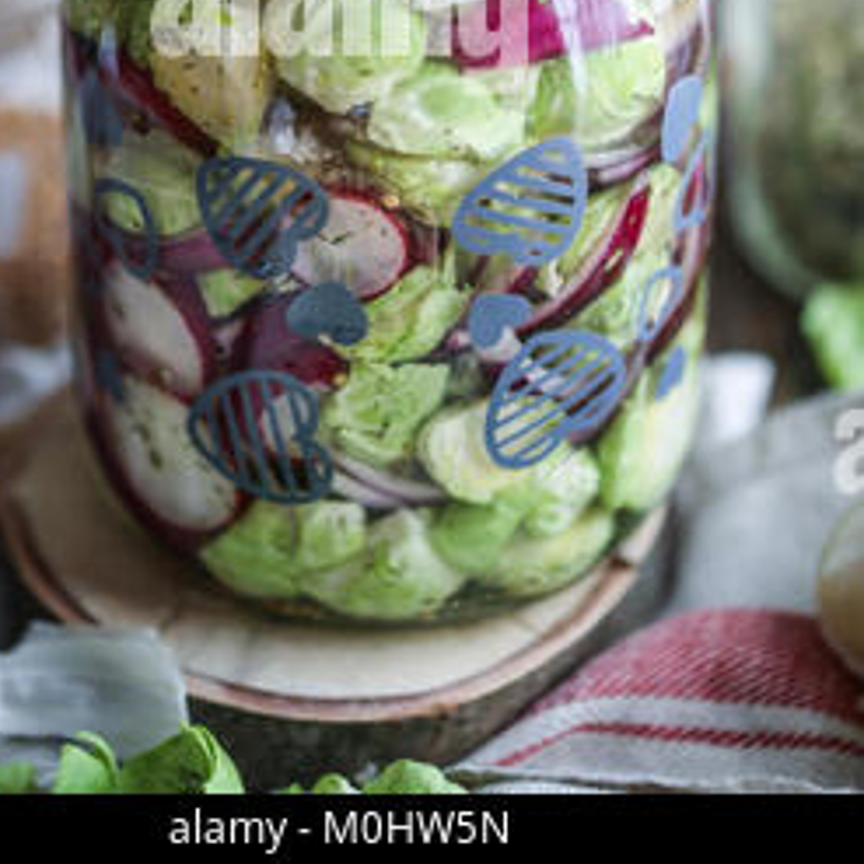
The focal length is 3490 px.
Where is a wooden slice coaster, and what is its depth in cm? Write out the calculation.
Location: (274, 655)
Edge pixels: (8, 543), (540, 690)
Size in the image = √((540 - 8)² + (690 - 543)²) = 552 px
True size ≈ 9.3 cm
Depth = focal length · true size / size in the image = 3490 · 9.3 / 552 = 58.8 cm
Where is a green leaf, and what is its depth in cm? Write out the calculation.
Location: (183, 767)
Edge pixels: (120, 774), (232, 764)
Size in the image = √((232 - 120)² + (774 - 764)²) = 112 px
True size ≈ 1.8 cm
Depth = focal length · true size / size in the image = 3490 · 1.8 / 112 = 56.1 cm
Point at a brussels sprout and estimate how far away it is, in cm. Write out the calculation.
Location: (494, 480)
Edge pixels: (421, 438), (589, 501)
Size in the image = √((589 - 421)² + (501 - 438)²) = 179 px
True size ≈ 2.9 cm
Depth = focal length · true size / size in the image = 3490 · 2.9 / 179 = 56.5 cm
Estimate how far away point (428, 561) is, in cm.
56.5
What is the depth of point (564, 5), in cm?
53.3
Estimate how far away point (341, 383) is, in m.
0.549
